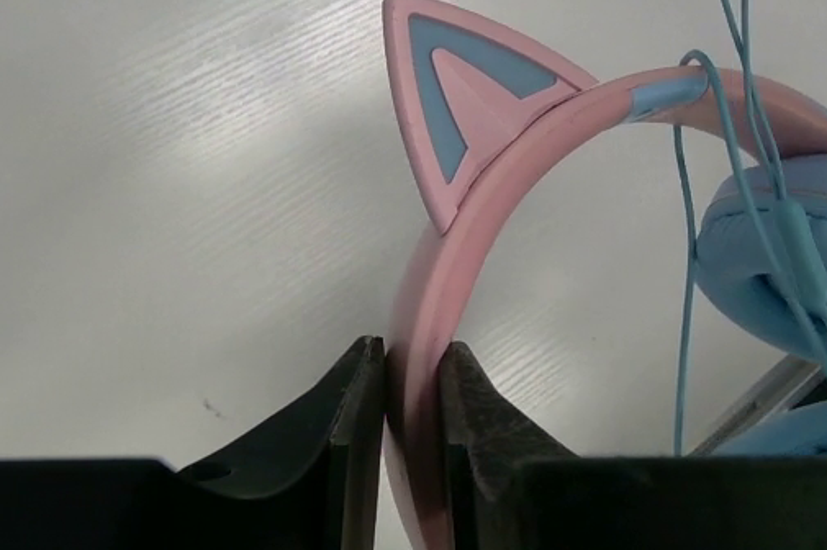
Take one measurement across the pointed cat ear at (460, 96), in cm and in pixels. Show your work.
Real size ≈ 3.8 cm
Edges: (383, 17), (508, 145)
Size in pixels = √((508 - 383)² + (145 - 17)²) = 179 px
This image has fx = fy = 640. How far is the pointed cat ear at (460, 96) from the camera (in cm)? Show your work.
Depth = focal length × real size / size in pixels = 640 × 3.8 / 179 = 13.6 cm
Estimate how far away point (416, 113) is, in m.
0.13
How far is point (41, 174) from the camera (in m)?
0.28
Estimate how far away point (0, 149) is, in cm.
27.9
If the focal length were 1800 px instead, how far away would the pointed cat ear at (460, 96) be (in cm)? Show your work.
Depth = focal length × real size / size in pixels = 1800 × 3.8 / 179 = 38.2 cm
